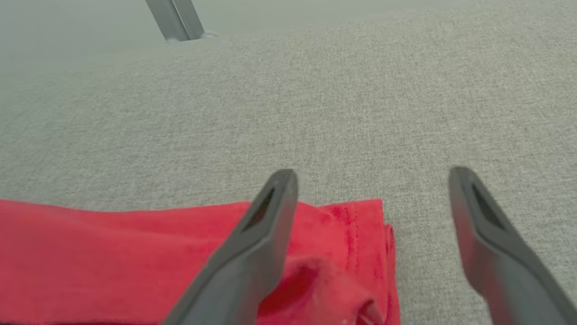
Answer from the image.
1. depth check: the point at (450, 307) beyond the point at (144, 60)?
No
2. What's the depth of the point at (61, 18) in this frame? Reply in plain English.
The z-distance from the camera to the point at (61, 18) is 72.8 cm.
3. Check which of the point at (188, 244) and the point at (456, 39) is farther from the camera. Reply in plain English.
Comparing the point at (188, 244) with the point at (456, 39), the object at greater depth is the point at (456, 39).
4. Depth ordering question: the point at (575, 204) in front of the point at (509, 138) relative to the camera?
Yes
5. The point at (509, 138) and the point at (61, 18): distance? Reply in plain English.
The Euclidean distance from the point at (509, 138) to the point at (61, 18) measures 77.8 cm.
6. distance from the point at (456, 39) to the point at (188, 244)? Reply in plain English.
The point at (188, 244) lies at a distance from the point at (456, 39) of about 24.1 cm.
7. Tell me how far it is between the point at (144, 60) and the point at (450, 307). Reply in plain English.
The distance separating the point at (144, 60) and the point at (450, 307) is roughly 33.8 cm.
